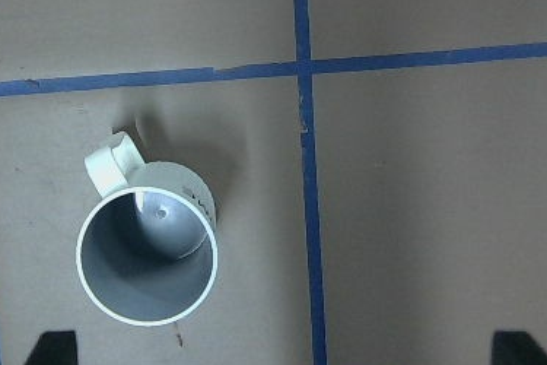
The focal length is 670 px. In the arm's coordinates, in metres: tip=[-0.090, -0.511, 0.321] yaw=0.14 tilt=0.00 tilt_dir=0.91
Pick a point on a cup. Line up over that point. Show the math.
Cup: pixel (146, 241)
Going straight down, the gripper lands at: (244, 138)
Gap right in the image ≈ -0.071 m
Gap up in the image ≈ -0.074 m
Image right, in the arm's axes = (cos(yaw), sin(yaw)) = (cos(0.14), sin(0.14)) = (0.990, 0.140)
Image up, in the arm's axes = (-sin(yaw), cos(yaw)) = (-0.140, 0.990)
Move = gap right · image right + gap up · image up = -0.071 · (0.990, 0.140) + (-0.074) · (-0.140, 0.990) = (-0.060, -0.083) m
Goal = tip + move = (-0.090, -0.511) + (-0.060, -0.083) = (-0.150, -0.594) m
Distance to move = √((-0.060)² + (-0.083)²) = 0.102 m
Lined up to begin with (within 0.02 m)? 0.102 ≥ 0.02, so no
